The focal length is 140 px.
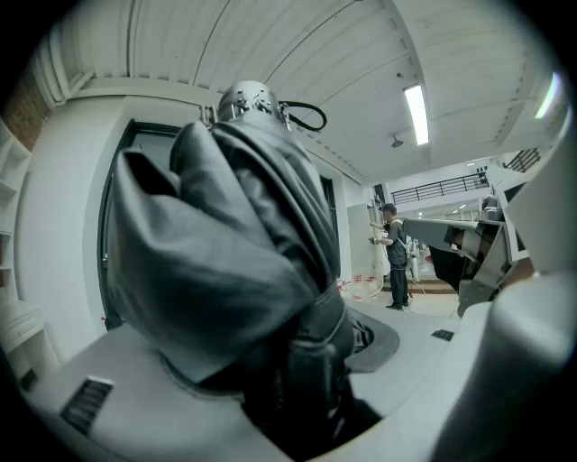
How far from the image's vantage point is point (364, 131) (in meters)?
1.721

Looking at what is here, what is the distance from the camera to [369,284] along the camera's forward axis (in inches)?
85.10

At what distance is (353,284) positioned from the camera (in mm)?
2341

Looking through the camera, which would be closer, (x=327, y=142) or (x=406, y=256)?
(x=406, y=256)

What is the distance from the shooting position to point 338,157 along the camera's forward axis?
2.545 meters

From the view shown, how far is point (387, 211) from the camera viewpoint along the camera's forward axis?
1801 millimetres

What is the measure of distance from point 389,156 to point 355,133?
121.9cm

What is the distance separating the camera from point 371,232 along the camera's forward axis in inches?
92.73

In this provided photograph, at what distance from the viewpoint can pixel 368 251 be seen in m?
2.325

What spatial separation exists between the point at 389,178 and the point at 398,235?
213.2cm

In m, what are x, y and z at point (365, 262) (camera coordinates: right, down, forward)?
(1.517, 0.594, 2.357)

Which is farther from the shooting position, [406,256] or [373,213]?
[373,213]

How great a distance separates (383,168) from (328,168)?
1.725 meters

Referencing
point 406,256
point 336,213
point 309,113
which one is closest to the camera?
point 309,113

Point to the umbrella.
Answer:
[235, 263]

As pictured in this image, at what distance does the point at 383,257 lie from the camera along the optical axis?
2.719 meters

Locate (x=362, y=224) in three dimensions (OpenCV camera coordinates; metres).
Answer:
(1.465, -0.135, 2.401)

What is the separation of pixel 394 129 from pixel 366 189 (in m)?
2.573
